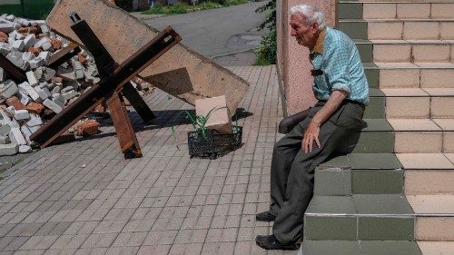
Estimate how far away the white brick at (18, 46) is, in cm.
1081.2
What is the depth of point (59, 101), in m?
10.17
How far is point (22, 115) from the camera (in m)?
9.29
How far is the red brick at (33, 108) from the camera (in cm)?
980.5
